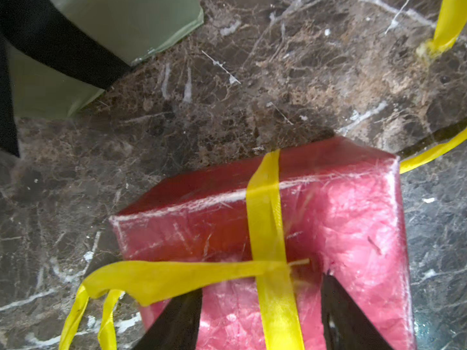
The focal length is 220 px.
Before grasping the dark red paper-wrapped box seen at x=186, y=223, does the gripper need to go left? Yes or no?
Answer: Yes
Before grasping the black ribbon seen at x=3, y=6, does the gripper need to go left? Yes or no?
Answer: Yes
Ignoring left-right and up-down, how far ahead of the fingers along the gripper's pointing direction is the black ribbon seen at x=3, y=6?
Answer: 4.2 cm
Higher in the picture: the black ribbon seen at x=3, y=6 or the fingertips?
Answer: The black ribbon seen at x=3, y=6
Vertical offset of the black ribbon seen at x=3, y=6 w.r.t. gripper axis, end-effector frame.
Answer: Up by 10.2 cm
